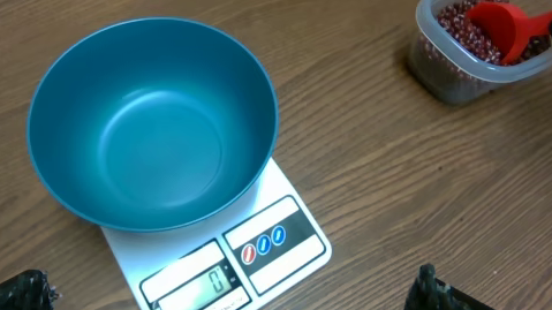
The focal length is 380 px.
Prompt: I need the approach-axis distance from the fingertips to the red scoop.
[1] 28.5 cm
[2] 55.5 cm
[3] 7.5 cm
[4] 14.6 cm
Response: [1]

Prompt: Operator check: the blue bowl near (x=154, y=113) left or right of TCP?
[1] left
[2] right
Response: [1]

Prompt: Straight-line distance, gripper fingertips to the white scale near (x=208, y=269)?
[1] 19.9 cm
[2] 13.4 cm
Response: [1]

Prompt: lateral delta fingertips to the red scoop
[1] 25.1 cm left
[2] 25.1 cm right
Response: [2]

Prompt: If the hand keeps moving straight where it points, how far until the fingertips are level with the blue bowl?
[1] 16.0 cm
[2] 23.4 cm
[3] 11.0 cm
[4] 7.5 cm
Response: [2]

